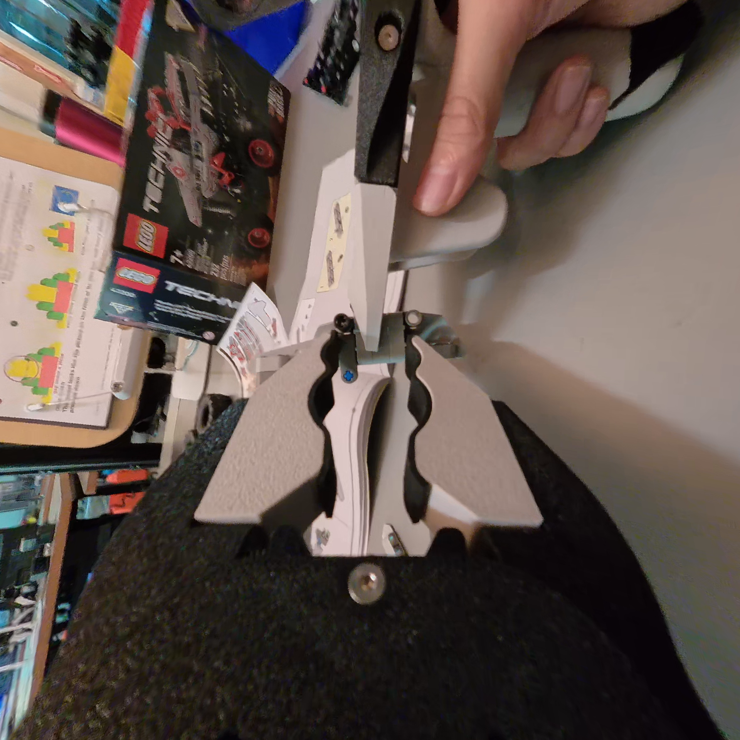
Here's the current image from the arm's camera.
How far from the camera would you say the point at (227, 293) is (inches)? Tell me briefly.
The range from the camera to the point at (227, 293) is 13.3 in.

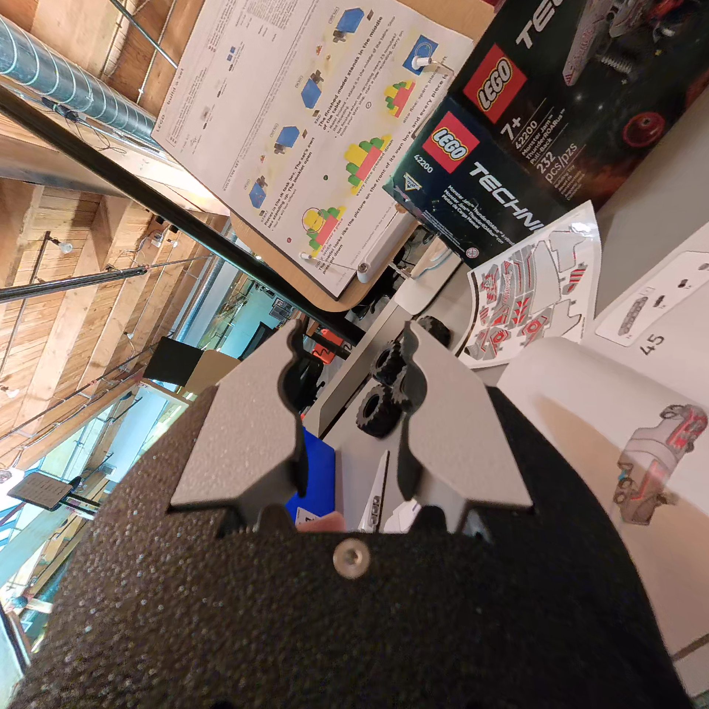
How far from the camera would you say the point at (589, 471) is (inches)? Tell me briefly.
The range from the camera to the point at (589, 471) is 4.6 in.

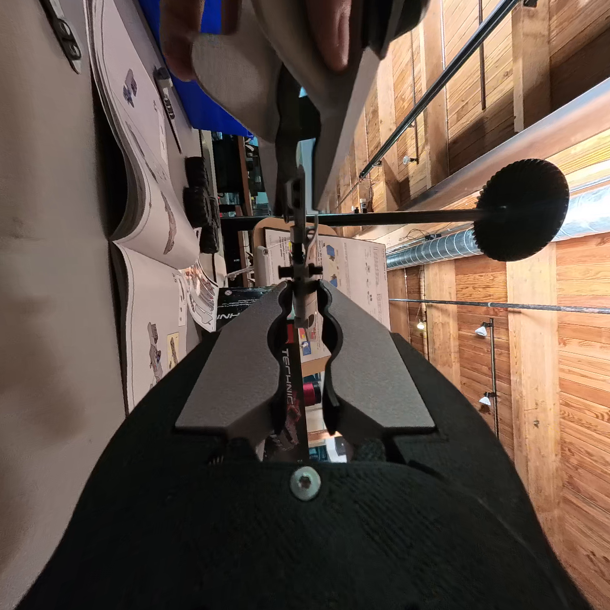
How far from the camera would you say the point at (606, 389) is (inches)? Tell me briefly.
The range from the camera to the point at (606, 389) is 80.7 in.

